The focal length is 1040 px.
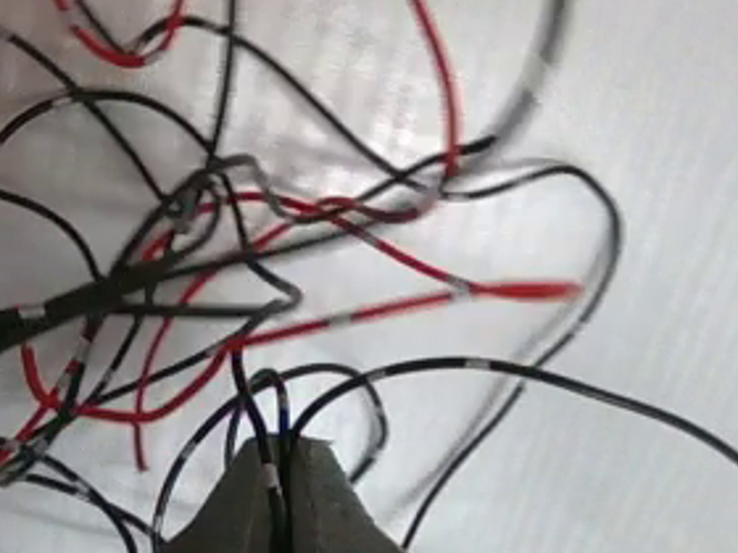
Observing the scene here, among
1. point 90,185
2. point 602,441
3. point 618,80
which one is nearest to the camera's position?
point 90,185

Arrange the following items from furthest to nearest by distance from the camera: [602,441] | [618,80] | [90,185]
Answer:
[602,441] > [618,80] > [90,185]

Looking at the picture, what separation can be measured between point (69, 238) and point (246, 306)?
0.030 m

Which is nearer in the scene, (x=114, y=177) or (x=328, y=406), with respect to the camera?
(x=114, y=177)

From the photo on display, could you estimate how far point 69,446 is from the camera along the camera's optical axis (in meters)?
0.167

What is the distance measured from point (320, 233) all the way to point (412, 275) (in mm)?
18

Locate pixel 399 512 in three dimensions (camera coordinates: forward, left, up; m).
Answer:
(0.189, -0.005, -0.043)

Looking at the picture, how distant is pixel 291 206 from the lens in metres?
0.166

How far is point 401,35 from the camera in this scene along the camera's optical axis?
6.46 inches

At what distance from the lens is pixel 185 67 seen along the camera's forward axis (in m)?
0.156

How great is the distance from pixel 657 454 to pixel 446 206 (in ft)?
0.226

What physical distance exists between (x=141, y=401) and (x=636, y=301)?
0.090 meters

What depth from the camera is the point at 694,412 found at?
202 millimetres

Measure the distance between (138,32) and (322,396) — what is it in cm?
6.7

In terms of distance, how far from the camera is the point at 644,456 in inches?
7.94

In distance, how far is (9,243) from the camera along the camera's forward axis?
0.508ft

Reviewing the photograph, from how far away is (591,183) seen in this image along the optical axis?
0.593 ft

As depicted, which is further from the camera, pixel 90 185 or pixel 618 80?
pixel 618 80

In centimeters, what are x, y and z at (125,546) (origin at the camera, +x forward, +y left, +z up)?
(17.5, 4.3, -4.7)

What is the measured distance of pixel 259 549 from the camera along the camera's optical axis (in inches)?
3.84

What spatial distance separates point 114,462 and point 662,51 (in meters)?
0.114

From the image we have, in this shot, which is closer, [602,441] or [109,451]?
[109,451]

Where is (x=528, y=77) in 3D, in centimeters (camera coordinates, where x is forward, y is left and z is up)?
(17.2, -2.6, 3.2)
